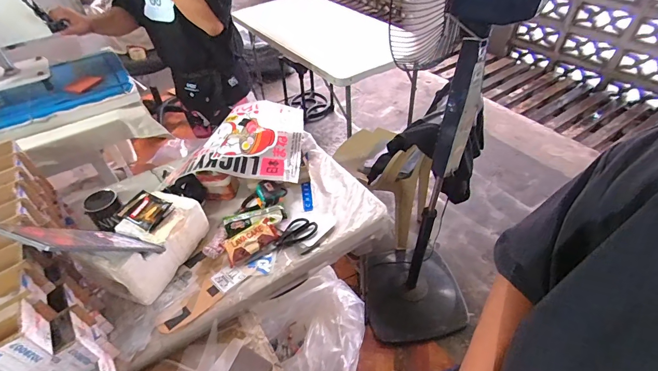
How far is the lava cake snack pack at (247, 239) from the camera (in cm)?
85.9
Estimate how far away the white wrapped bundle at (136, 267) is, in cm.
80.6
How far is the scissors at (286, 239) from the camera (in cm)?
86.3
